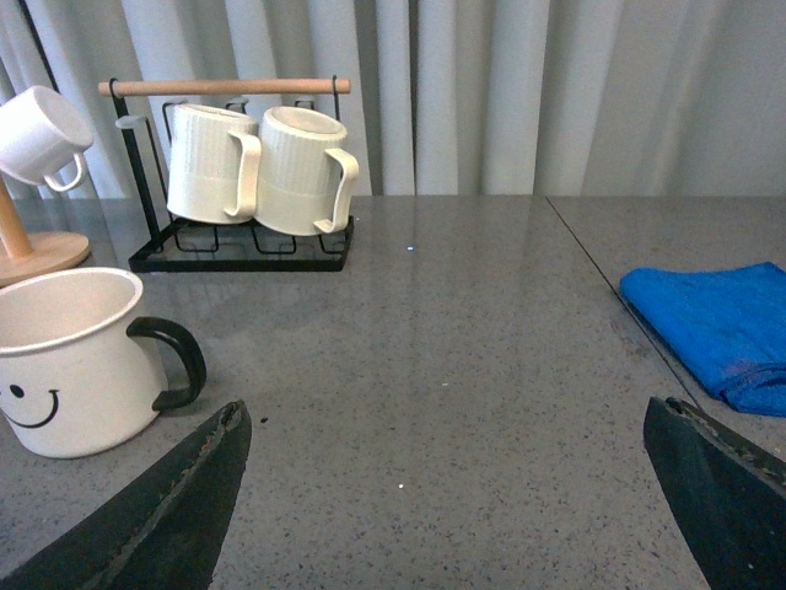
Query: Estimate the distance between the fingertips and the blue cloth at (x=717, y=325). Answer in mm. Leave out the unit.
Result: 363
